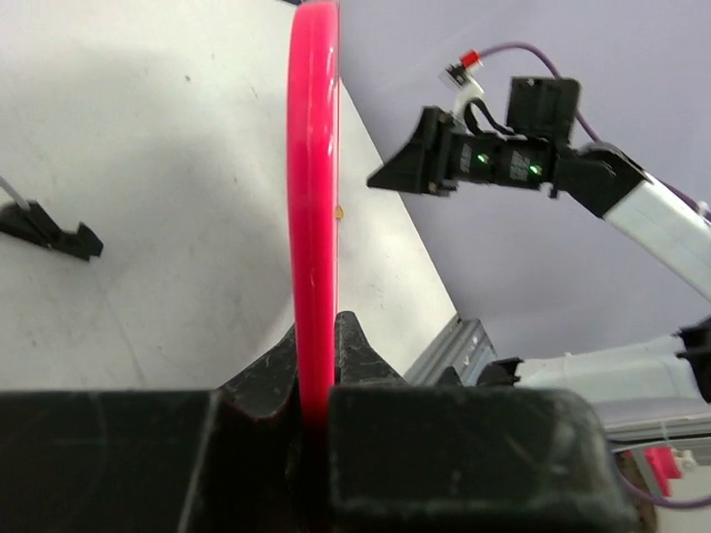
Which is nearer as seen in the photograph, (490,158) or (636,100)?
(490,158)

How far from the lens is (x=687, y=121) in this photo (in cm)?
64.9

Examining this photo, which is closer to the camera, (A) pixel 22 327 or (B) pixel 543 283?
(A) pixel 22 327

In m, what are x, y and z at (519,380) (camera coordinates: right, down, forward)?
(0.229, 0.146, 0.577)

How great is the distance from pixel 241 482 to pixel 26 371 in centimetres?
34.1

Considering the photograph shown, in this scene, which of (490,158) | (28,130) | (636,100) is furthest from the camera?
(636,100)

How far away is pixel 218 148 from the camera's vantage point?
1.752 feet

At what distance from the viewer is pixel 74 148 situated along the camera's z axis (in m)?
0.395

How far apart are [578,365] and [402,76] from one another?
60.1 centimetres

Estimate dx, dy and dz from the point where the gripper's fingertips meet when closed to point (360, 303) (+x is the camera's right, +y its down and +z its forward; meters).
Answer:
(0.025, 0.032, 0.494)

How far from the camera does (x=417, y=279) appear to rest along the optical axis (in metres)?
0.805

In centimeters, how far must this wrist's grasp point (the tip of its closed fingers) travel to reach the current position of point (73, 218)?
32.6

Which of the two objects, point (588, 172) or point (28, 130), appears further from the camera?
point (588, 172)

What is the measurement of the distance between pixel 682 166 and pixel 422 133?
458 millimetres

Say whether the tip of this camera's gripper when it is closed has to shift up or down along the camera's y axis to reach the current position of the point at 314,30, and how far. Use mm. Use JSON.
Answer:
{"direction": "up", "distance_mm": 50}

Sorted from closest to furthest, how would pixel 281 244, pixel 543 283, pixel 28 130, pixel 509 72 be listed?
1. pixel 28 130
2. pixel 281 244
3. pixel 509 72
4. pixel 543 283

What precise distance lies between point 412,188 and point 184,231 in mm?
269

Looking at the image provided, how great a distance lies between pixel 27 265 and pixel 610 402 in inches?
24.50

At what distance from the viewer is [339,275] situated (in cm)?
62.9

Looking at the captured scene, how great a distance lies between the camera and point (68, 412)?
0.110 feet

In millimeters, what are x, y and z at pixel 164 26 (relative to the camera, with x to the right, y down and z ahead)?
(-227, -305, 538)

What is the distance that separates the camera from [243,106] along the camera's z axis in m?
0.598

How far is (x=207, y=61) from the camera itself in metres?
0.575

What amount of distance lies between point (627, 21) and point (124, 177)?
73.4 centimetres

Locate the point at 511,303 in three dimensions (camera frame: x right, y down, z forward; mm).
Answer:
(326, 65, 862)

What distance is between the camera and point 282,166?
617 millimetres

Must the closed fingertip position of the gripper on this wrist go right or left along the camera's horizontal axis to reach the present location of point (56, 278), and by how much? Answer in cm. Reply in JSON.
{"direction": "left", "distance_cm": 22.7}
